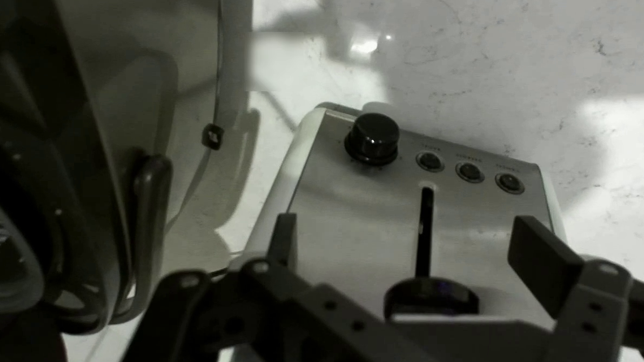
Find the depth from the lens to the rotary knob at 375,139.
0.203 meters.

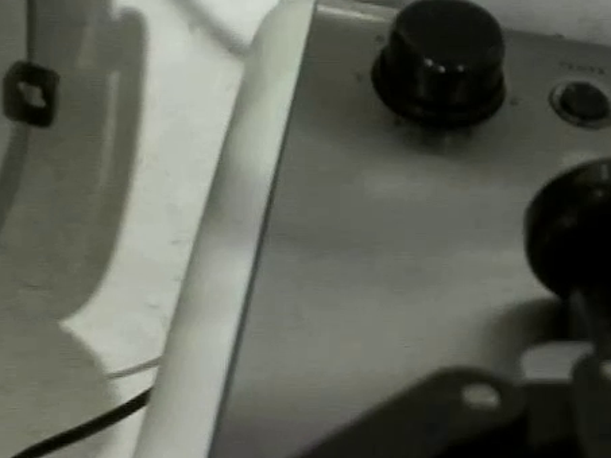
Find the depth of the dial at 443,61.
0.204 meters.

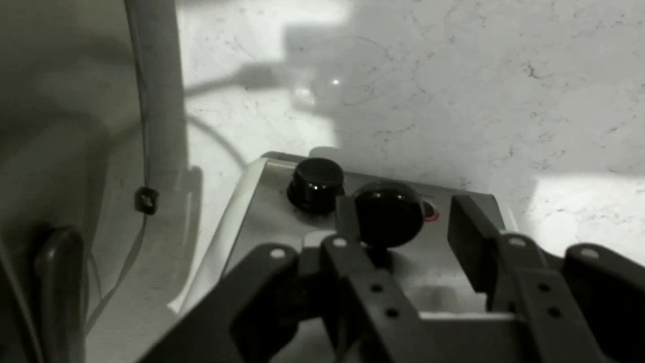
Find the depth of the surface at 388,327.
0.083 meters.

